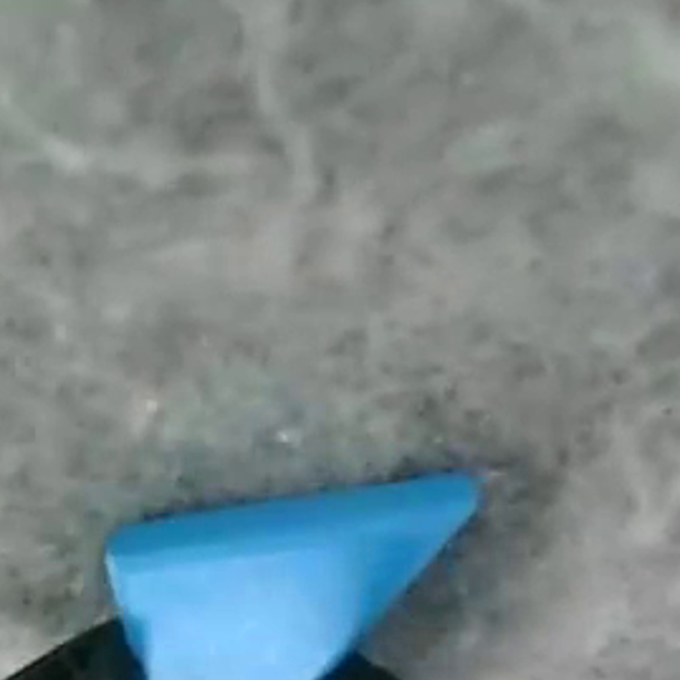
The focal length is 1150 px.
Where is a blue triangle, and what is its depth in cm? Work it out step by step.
Location: (269, 613)
Edge pixels: (177, 514), (339, 662)
Size in the image = √((339 - 177)² + (662 - 514)²) = 219 px
Physical size ≈ 2.0 cm
Depth = focal length × physical size / size in the image = 1150 × 2.0 / 219 = 10.5 cm
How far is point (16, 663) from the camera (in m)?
0.117
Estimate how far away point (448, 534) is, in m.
0.102
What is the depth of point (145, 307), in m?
0.099
